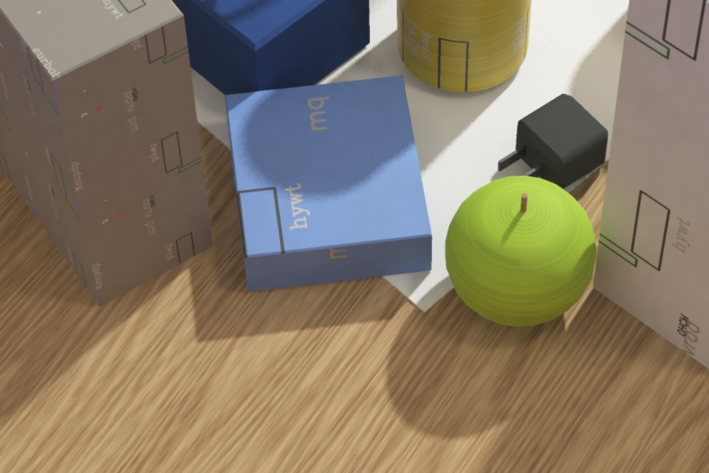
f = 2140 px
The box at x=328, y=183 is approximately 8.0 centimetres in width.
